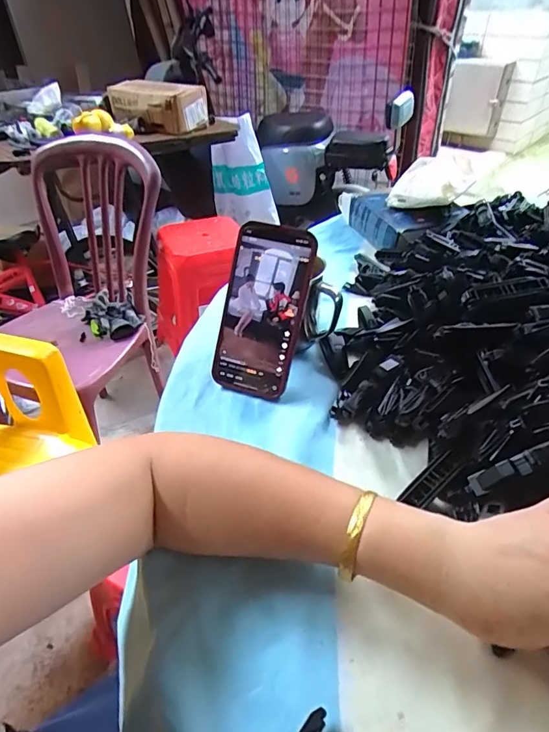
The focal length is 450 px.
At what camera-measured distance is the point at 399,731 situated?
0.246 metres

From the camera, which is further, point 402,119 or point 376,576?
point 402,119

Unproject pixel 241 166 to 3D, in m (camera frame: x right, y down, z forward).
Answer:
(-0.151, -0.904, 2.043)

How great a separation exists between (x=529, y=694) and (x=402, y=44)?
2645 millimetres

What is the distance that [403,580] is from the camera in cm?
24.8

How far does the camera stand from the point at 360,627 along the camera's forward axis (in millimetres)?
283

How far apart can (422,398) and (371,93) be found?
249.5cm

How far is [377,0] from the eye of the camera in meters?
2.124

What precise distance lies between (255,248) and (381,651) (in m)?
0.334

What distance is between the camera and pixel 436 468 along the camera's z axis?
348mm

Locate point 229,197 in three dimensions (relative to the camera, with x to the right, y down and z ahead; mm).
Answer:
(-229, -859, 2302)

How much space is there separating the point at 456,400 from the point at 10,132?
184.0cm

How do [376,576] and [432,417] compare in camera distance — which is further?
[432,417]

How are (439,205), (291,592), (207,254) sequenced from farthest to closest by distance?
(207,254) > (439,205) > (291,592)

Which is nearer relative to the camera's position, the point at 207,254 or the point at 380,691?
the point at 380,691

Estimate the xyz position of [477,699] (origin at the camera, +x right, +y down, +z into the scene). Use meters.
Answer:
(0.114, 0.187, 0.255)

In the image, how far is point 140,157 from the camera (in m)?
1.145

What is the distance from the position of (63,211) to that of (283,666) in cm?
275.5

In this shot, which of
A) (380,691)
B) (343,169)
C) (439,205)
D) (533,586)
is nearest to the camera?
(533,586)

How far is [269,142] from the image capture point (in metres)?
2.356

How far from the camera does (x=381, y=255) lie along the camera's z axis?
2.176ft

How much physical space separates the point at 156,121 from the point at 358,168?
1.062m

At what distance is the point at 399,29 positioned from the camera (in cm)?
211.3
